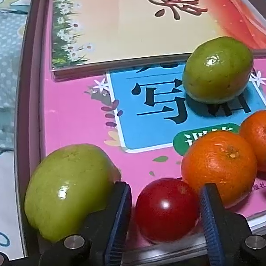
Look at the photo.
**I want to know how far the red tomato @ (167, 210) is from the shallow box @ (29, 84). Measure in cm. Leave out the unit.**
11.5

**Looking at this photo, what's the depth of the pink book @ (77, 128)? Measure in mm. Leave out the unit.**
164

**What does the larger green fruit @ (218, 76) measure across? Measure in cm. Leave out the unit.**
4.3

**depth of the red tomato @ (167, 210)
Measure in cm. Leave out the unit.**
11.5

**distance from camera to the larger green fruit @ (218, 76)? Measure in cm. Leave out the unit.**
16.4

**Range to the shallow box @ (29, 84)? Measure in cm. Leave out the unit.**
15.5

